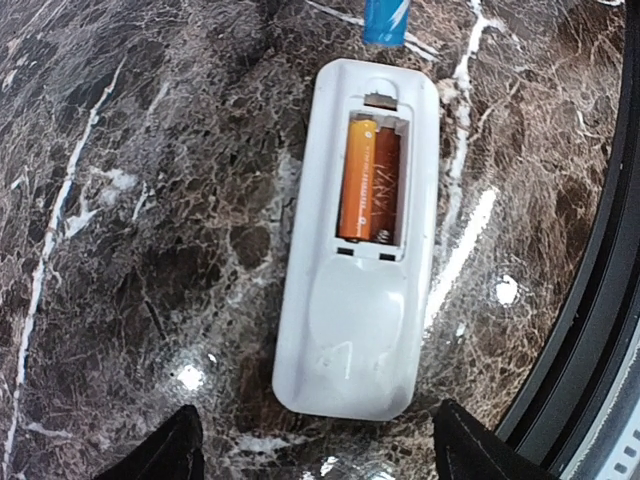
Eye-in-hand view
**which one closer to camera, the spot at (62, 30) or the spot at (459, 358)?**
the spot at (459, 358)

**which one closer to camera, the spot at (494, 205) or the spot at (294, 369)?**
the spot at (294, 369)

**which one closer to camera, the spot at (209, 100) or the spot at (330, 113)?**
the spot at (330, 113)

**Give me the range from the camera to the spot at (126, 325). [metres] No need to be exact.**
0.12 m

**Measure the straight-line distance from the spot at (62, 30) to the spot at (294, 369). [metres] No need to be exact.**
0.23 m

